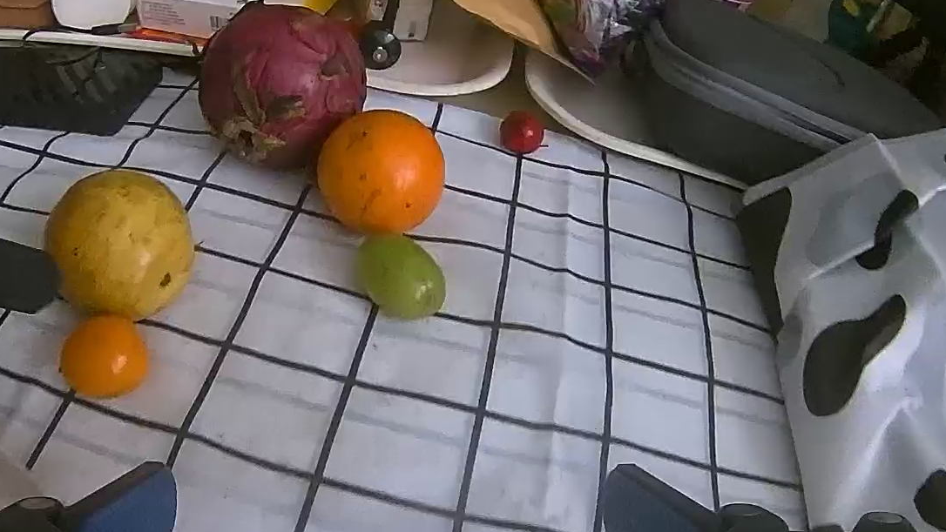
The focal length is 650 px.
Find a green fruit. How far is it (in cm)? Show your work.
Location: (402, 276)
Endpoints: (402, 235), (402, 319)
Size in pixels = 319 - 235 = 84 px
Physical size: about 3.2 cm
Depth = focal length * physical size / size in pixels = 650 * 3.2 / 84 = 24.8 cm
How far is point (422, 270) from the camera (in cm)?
23.9
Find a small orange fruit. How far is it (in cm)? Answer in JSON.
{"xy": [102, 355], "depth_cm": 20.1}
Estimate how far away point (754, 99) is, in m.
0.276
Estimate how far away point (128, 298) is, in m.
0.208
